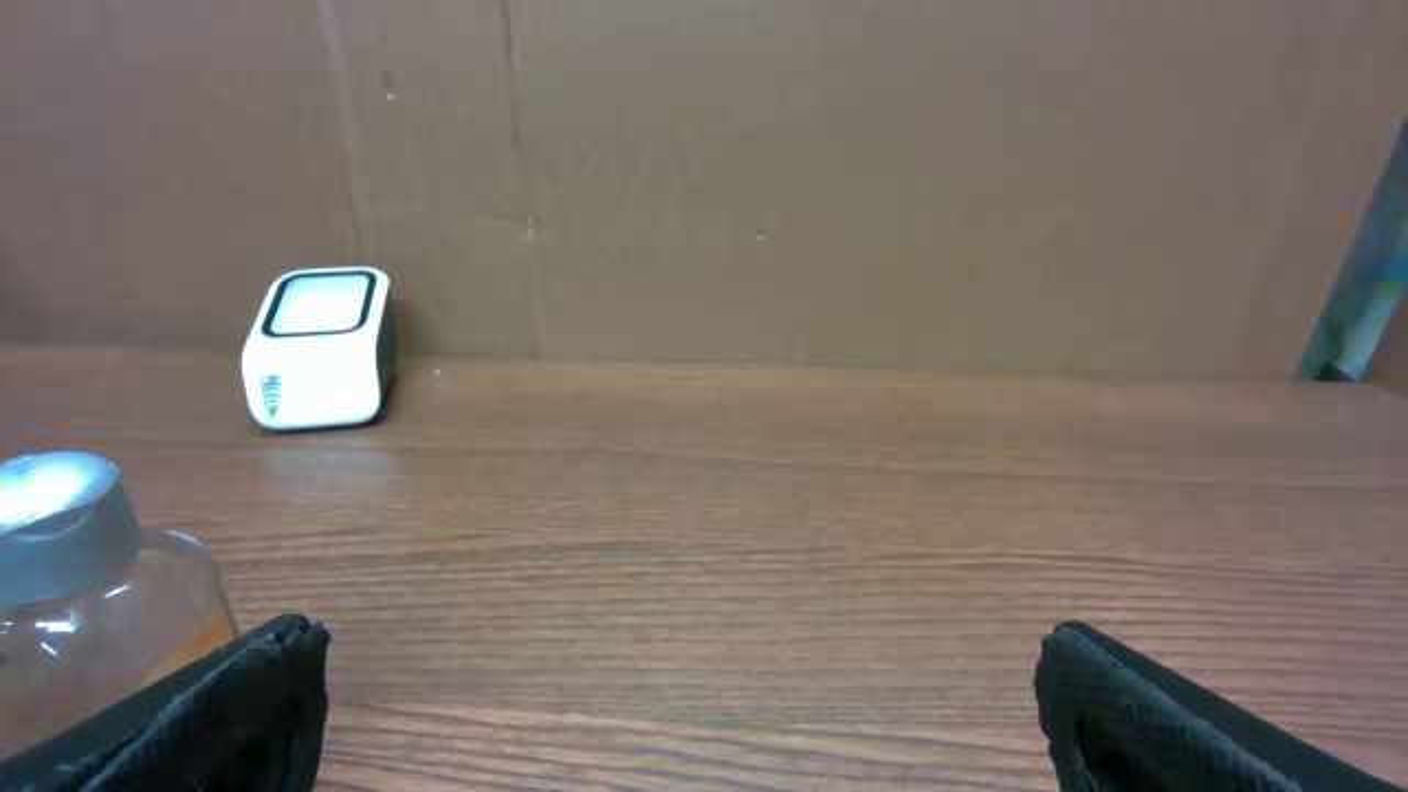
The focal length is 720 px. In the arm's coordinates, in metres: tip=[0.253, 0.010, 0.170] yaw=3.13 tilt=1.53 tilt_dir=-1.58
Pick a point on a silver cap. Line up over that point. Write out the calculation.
Silver cap: pixel (71, 531)
Where the gripper would land: below the image
Gap right in the image ≈ -0.146 m
Gap up in the image ≈ 0.062 m
Image right, in the arm's axes = (cos(yaw), sin(yaw)) = (cos(3.13), sin(3.13)) = (-1.000, 0.012)
Image up, in the arm's axes = (-sin(yaw), cos(yaw)) = (-0.012, -1.000)
Move = gap right × image right + gap up × image up = -0.146 × (-1.000, 0.012) + 0.062 × (-0.012, -1.000) = (0.145, -0.064) m
Goal = tip + move = (0.253, 0.010) + (0.145, -0.064) = (0.398, -0.054) m
Length of the move = √(0.145² + (-0.064)²) = 0.158 m
Lined up already (within 0.02 m)? 0.158 ≥ 0.02, so no
